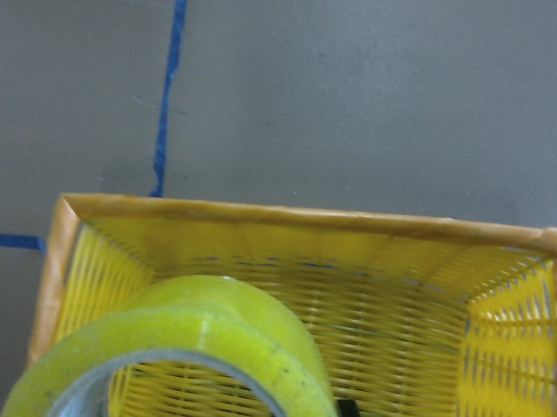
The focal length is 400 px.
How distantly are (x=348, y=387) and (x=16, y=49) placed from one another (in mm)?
375

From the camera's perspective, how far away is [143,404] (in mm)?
269

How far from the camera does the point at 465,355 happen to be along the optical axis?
251 millimetres

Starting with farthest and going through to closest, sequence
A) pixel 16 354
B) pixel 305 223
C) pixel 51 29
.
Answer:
pixel 51 29, pixel 16 354, pixel 305 223

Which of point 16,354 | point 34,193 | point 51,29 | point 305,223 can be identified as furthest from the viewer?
point 51,29

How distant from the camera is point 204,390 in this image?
26.7 cm

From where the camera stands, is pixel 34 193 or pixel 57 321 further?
pixel 34 193

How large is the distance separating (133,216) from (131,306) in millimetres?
135

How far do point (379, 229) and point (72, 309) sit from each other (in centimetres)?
18.0

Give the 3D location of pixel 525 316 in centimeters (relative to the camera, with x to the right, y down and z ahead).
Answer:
(13.4, 6.0, 22.0)

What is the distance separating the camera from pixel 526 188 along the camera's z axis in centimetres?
27.4

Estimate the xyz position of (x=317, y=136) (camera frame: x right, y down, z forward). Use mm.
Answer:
(28, -52, 297)

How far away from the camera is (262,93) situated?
1.011 ft

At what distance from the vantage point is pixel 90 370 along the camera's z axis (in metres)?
0.101

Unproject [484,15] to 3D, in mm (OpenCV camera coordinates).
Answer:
(152, -143, 298)

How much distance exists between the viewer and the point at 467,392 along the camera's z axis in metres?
0.246

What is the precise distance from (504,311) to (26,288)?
329mm

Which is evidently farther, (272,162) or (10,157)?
(10,157)

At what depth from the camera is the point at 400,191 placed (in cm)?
28.4

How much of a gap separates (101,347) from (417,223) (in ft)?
0.537

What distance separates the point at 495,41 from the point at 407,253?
0.592 ft

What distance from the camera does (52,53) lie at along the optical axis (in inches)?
13.22
